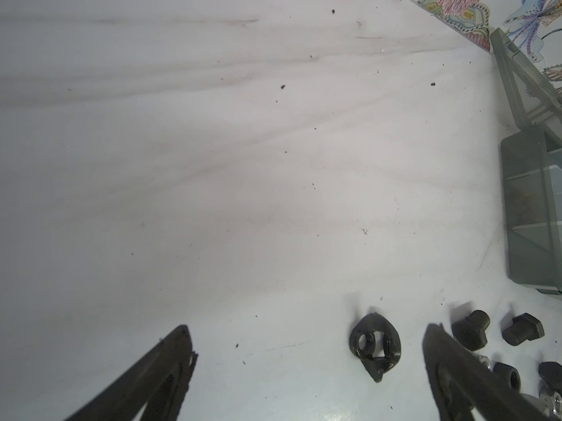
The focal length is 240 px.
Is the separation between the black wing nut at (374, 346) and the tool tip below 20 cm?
yes
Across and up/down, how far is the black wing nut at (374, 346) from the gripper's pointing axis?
right 4.8 cm, then down 7.6 cm
